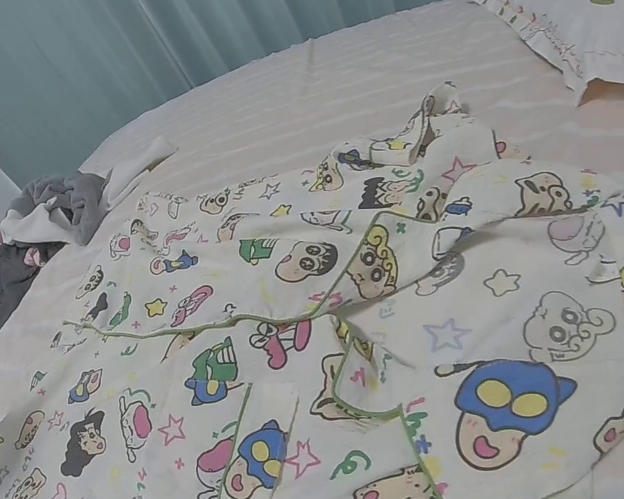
- What depth would a depth sensor at the camera report for the spot at (510,97)?
[A] 20.0 cm [B] 72.3 cm [C] 137.5 cm [D] 38.0 cm
- D
- What depth would a depth sensor at the camera report for the spot at (174,217)?
[A] 47.1 cm [B] 72.4 cm
- A
- What depth would a depth sensor at the camera report for the spot at (377,404)?
[A] 16.7 cm [B] 34.6 cm
- A
- What depth would a depth sensor at the camera report for the spot at (498,135)?
[A] 17.9 cm [B] 32.9 cm
- B
- What depth would a depth sensor at the camera report for the spot at (315,449)?
[A] 17.0 cm [B] 10.6 cm [C] 27.2 cm
- A
- What depth would a depth sensor at the camera report for the spot at (266,187)?
[A] 13.0 cm [B] 23.5 cm [C] 76.8 cm [D] 42.5 cm
- D
- What depth would a depth sensor at the camera report for the spot at (366,371)?
[A] 19.0 cm [B] 11.2 cm [C] 6.6 cm
- A
